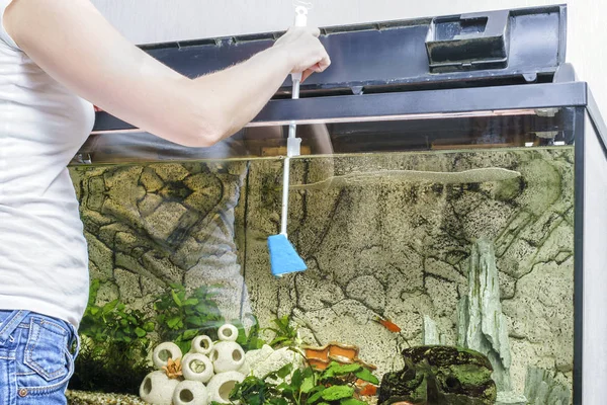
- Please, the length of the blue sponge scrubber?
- In real life, the blue sponge scrubber is about 0.09 m long.
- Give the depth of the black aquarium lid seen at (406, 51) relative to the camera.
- The black aquarium lid seen at (406, 51) appears at a camera distance of 2.67 m.
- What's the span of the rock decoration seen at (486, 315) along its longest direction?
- The physical length of the rock decoration seen at (486, 315) comes to roughly 0.33 m.
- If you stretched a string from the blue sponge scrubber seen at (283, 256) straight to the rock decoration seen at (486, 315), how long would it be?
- The blue sponge scrubber seen at (283, 256) and the rock decoration seen at (486, 315) sit about 0.46 m from each other.
